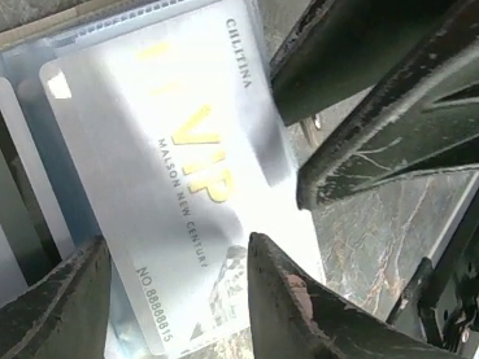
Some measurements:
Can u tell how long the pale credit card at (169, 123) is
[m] about 0.084 m
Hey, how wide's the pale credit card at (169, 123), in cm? about 5.6 cm
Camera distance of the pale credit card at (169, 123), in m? about 0.142 m
